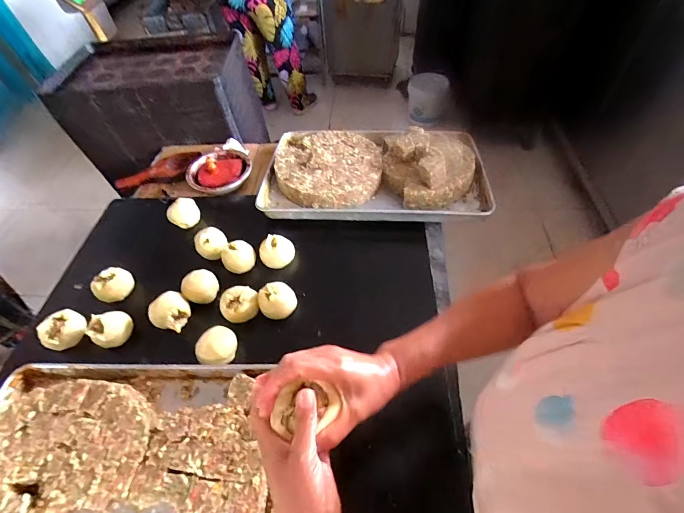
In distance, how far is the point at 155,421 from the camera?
24.97 inches

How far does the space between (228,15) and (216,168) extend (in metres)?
1.468

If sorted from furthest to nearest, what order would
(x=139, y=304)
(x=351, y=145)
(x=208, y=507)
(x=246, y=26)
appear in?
(x=246, y=26) > (x=351, y=145) > (x=139, y=304) > (x=208, y=507)

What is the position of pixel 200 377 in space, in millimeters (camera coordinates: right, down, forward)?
(-278, 239, 681)

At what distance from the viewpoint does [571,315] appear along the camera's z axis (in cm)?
27.4

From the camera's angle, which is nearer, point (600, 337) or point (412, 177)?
point (600, 337)

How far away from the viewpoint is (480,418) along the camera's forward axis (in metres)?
0.312

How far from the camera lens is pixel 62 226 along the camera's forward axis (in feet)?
5.920

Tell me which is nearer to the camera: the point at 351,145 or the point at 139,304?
the point at 139,304

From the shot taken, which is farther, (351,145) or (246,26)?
(246,26)

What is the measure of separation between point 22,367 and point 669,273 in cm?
96.5

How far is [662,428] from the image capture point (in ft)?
0.650

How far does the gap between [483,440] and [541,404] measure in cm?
6.2

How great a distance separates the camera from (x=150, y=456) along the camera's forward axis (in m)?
0.558

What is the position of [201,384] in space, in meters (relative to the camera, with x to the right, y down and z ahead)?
(-0.274, 0.250, 0.676)

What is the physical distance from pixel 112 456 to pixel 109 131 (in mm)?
1042

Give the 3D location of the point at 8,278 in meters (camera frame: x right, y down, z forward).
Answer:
(-1.663, 0.109, 1.728)

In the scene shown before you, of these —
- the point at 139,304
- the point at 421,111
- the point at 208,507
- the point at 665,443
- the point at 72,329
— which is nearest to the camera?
the point at 665,443

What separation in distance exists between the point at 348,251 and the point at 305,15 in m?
2.288

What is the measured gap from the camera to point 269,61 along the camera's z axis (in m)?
2.432

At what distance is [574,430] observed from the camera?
23.2 cm

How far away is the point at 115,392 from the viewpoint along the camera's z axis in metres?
0.619

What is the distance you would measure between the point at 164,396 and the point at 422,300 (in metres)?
0.615
